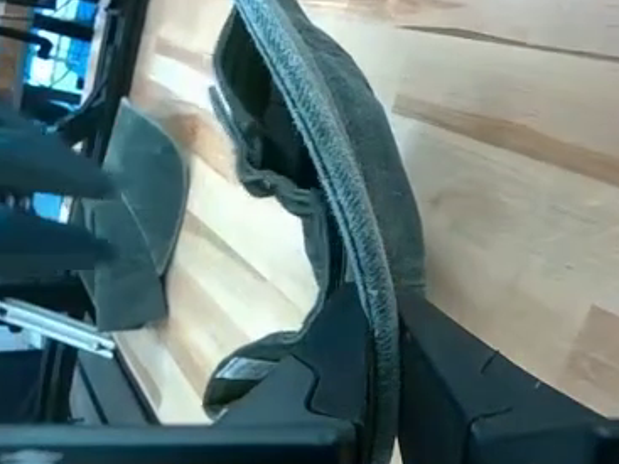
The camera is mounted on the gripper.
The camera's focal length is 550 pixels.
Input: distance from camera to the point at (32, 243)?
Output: 18.9 centimetres
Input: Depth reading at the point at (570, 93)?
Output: 21.3 centimetres
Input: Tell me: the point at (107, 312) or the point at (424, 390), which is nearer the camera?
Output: The point at (424, 390)
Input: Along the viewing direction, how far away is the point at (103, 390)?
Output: 60.9 centimetres
